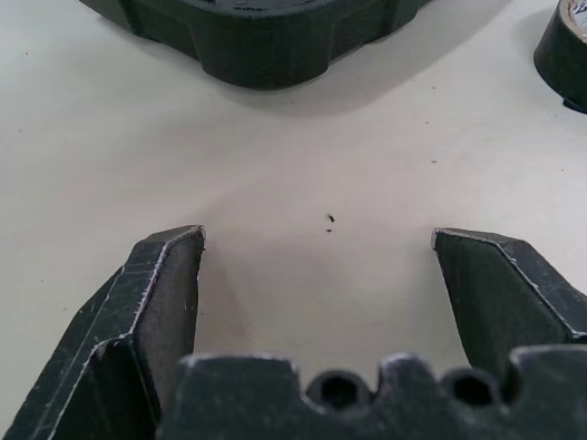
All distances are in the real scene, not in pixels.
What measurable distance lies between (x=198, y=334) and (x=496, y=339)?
0.196ft

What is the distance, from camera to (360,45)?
0.154 m

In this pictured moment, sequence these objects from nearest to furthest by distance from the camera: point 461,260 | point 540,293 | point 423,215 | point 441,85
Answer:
1. point 540,293
2. point 461,260
3. point 423,215
4. point 441,85

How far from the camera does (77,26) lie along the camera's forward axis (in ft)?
0.541

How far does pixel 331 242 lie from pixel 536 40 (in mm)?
118

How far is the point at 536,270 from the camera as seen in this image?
7.1 centimetres

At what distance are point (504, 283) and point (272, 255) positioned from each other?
0.177 feet

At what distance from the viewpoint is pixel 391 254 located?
10.9 centimetres

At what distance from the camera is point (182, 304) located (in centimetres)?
8.4

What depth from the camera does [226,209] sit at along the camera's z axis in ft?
0.382

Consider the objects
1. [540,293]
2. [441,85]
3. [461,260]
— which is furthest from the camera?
[441,85]

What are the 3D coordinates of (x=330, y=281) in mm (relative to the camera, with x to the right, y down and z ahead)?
(9, 15, 105)

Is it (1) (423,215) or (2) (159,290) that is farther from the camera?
(1) (423,215)

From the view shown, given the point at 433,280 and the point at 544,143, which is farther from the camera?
the point at 544,143

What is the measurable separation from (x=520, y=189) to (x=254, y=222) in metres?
0.074

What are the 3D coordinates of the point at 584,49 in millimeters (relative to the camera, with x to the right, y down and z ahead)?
(89, -52, 134)

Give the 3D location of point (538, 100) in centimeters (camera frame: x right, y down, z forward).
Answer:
(8.0, -3.9, 14.3)

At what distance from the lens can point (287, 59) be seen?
128mm

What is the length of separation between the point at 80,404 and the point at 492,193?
0.110 meters

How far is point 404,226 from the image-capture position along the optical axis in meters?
0.114

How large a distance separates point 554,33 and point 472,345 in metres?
0.115

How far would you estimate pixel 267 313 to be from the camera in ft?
0.328

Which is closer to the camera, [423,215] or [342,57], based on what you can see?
[423,215]
